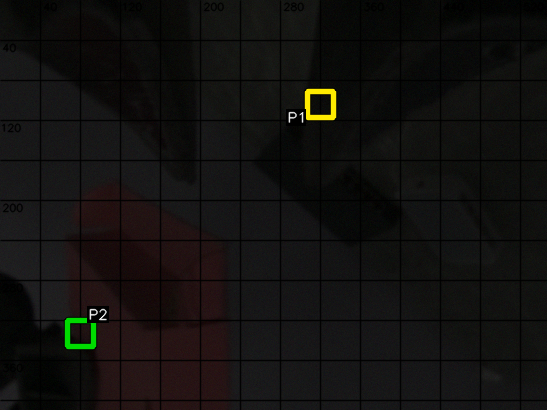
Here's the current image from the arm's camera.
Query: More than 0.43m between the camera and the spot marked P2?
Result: No.
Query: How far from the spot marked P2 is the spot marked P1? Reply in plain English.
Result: My estimate is 0.19m.
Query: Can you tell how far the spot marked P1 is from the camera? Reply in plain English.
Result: Somewhere near 0.12m.
